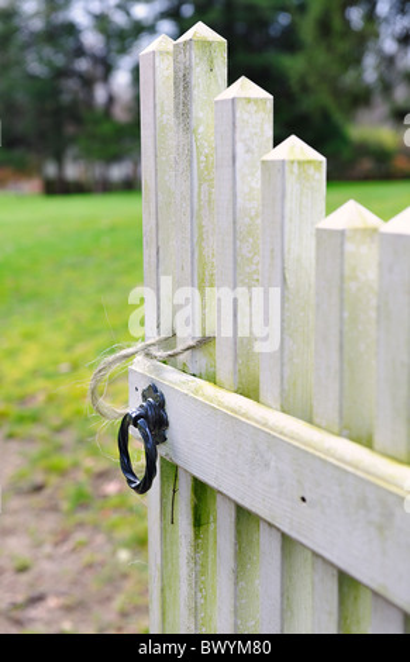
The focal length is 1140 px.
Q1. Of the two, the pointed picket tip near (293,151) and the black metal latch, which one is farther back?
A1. black metal latch

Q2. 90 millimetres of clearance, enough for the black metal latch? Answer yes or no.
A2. yes

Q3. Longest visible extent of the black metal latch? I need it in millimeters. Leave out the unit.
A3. 111

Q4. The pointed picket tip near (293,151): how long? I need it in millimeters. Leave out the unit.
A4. 50

